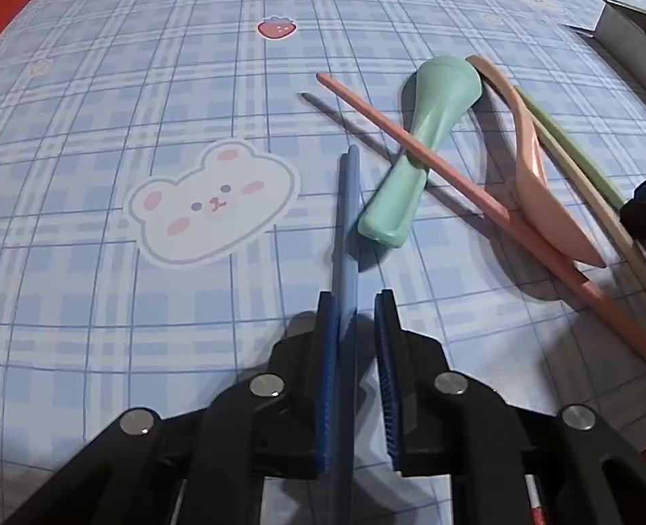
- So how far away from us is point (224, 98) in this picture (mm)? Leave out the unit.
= 190
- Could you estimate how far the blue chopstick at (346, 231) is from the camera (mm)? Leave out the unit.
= 153
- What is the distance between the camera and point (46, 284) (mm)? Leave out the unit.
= 132
